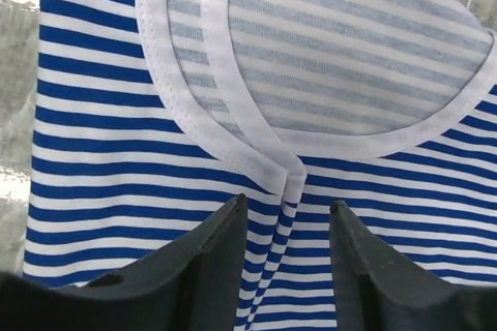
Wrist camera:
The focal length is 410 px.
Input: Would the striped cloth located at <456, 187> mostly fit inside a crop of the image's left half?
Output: No
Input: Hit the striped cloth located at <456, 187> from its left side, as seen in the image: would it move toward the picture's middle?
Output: No
